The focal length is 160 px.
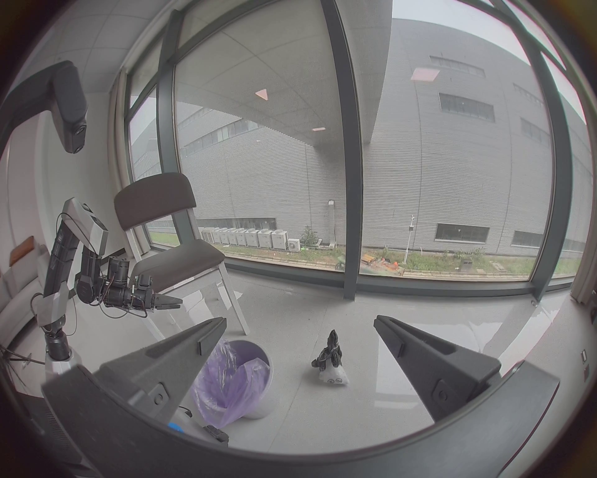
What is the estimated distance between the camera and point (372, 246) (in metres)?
0.812

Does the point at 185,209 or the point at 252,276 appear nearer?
the point at 185,209

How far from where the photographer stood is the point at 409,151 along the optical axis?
22.41 inches

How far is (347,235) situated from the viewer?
691mm

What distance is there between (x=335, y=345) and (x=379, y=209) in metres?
0.621

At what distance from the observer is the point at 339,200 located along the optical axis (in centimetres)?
79.4

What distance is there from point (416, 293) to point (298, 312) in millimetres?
648

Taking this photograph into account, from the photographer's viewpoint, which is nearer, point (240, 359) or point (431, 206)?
point (240, 359)

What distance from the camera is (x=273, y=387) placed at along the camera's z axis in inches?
18.07

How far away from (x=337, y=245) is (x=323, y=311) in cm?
36.1

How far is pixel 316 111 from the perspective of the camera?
0.658m

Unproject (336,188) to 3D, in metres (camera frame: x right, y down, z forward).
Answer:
(0.197, -0.251, 0.778)

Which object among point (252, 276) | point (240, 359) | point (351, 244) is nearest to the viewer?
point (240, 359)

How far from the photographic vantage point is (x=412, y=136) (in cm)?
53.8

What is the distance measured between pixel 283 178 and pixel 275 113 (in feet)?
1.200

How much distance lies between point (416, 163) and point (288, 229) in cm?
76.1

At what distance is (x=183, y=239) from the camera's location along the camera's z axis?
48.86 inches

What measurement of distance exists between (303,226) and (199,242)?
0.559 meters

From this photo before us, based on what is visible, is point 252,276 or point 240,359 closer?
point 240,359

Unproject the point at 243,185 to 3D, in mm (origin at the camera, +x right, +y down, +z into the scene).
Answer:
(-342, -347, 986)

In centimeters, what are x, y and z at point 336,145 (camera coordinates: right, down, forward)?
(18.9, -44.3, 69.5)

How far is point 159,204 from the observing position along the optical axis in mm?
608

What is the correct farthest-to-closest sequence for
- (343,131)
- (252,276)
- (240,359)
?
1. (252,276)
2. (343,131)
3. (240,359)
